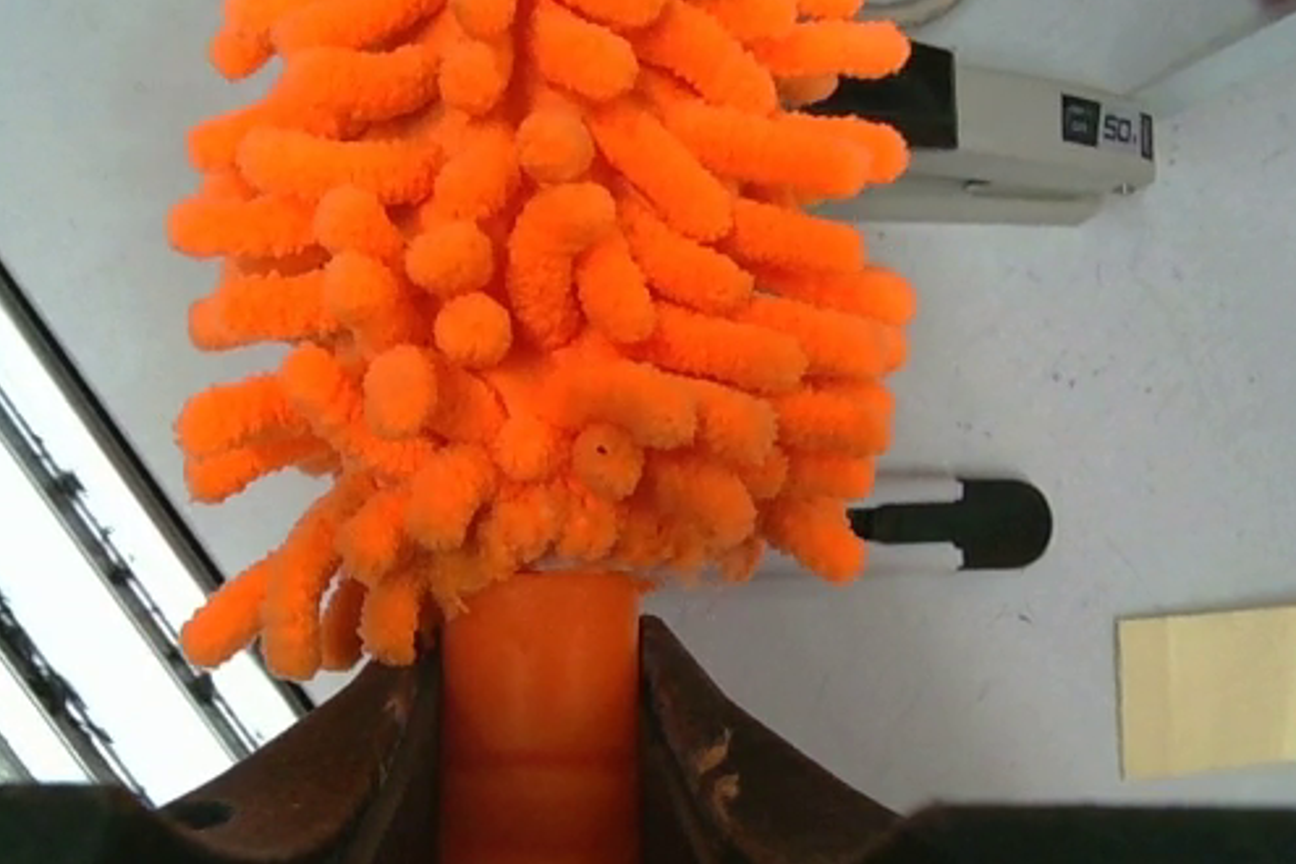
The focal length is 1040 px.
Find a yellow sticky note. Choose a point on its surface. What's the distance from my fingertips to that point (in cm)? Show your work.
Where the fingertips would meet: at (546, 629), depth ≈ 14.9 cm
Yellow sticky note: at (1237, 687), depth ≈ 33.1 cm
Ahead = object depth − fingertip depth = 33.1 − 14.9 = 18.2 cm
Right of the fingertips ≈ 22.1 cm
Down from the fingertips ≈ 4.0 cm
Total distance = √(ahead² + right² + down²) = √(18.2² + 22.1² + 4.0²) = 28.9 cm
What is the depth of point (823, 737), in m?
0.304
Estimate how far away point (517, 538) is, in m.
0.115
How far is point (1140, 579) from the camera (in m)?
0.330
